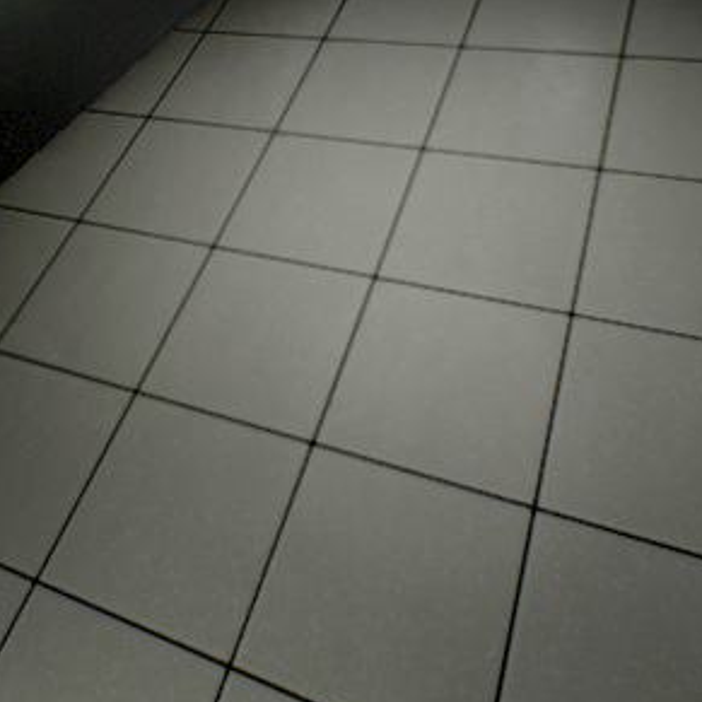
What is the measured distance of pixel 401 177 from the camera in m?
2.30

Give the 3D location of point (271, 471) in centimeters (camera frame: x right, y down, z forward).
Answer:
(-20, 27, 187)

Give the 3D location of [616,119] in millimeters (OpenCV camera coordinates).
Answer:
(766, -694, 2308)

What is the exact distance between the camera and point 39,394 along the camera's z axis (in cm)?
206

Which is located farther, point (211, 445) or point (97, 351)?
point (97, 351)

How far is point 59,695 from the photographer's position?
1.67 metres

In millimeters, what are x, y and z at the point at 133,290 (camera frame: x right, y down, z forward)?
(-645, -182, 2204)

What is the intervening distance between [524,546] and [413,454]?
29 centimetres

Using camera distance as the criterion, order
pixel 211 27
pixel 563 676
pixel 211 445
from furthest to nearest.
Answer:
pixel 211 27, pixel 211 445, pixel 563 676

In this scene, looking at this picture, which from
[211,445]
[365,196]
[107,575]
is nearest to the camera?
[107,575]

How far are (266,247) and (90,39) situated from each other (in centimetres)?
108

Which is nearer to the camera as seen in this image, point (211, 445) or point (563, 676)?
point (563, 676)

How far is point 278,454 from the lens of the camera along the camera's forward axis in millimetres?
1889

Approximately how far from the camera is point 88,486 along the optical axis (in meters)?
1.90

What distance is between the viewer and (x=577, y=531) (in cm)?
173

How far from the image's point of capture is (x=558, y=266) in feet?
6.78

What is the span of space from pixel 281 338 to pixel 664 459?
915 mm

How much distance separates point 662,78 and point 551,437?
1.25 m

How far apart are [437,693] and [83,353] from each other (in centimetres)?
121

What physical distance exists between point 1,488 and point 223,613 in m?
0.67

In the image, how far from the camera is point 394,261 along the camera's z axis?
2140 millimetres

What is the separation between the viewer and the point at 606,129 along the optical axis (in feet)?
7.52

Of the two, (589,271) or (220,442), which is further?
(589,271)
